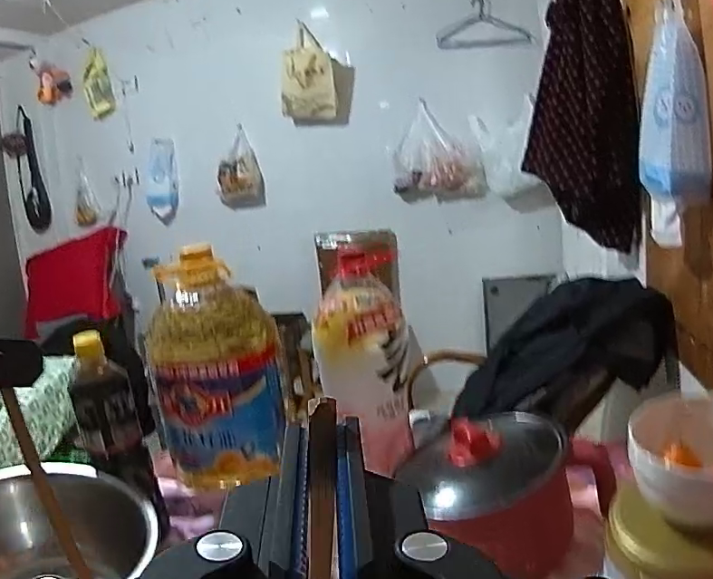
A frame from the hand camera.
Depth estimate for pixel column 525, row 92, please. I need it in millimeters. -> It's 2331 mm away.
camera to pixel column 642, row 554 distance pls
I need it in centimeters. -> Looks like 29.2 cm.
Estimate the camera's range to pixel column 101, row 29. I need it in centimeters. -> The camera is 260.8 cm from pixel column 101, row 29.
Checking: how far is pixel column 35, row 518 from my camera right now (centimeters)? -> Around 53.0 cm.
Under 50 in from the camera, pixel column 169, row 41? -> No
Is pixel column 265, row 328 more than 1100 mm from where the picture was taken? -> No
